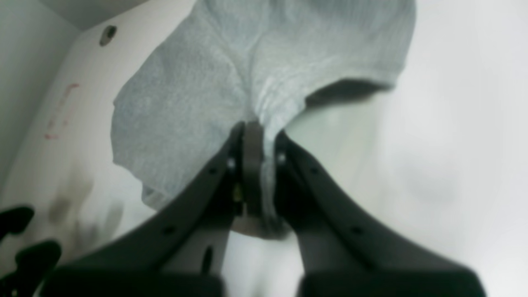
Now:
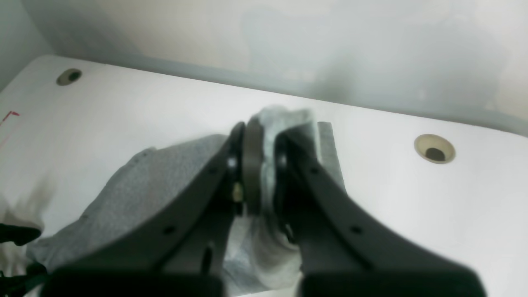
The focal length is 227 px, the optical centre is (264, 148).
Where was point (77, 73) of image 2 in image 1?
[113, 29]
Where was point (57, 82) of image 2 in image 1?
[100, 44]
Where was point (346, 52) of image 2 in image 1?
out of view
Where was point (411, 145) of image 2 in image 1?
out of view
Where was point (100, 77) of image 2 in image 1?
[131, 21]
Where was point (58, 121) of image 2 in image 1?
[110, 72]
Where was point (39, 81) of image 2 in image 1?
[86, 52]
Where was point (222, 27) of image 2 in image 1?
out of view
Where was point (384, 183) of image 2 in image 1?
out of view
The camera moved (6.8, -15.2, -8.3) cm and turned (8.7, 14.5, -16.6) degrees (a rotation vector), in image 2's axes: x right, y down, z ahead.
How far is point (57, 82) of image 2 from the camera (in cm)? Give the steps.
Match in image 1: (100, 44)
Lens distortion: small
With the camera's turn undone = (100, 44) rotated by (-8.7, -14.5, 16.6) degrees = (53, 9)
Disparity in y = 9 − 82 = -73 px
Pixels from centre = 9 − 148 = -139 px
Depth = (focal length × move down − pixels from centre × move ahead) ÷ disparity = (227 × (-15.2) − (-139) × (-8.3)) ÷ (-73) = (-3450.4 − 1153.7) ÷ (-73) = -4604.1 ÷ (-73) = 63.1 cm
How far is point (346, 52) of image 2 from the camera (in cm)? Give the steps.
Match in image 1: out of view, so can't triangulate
Estimated depth ≈ 48.7 cm
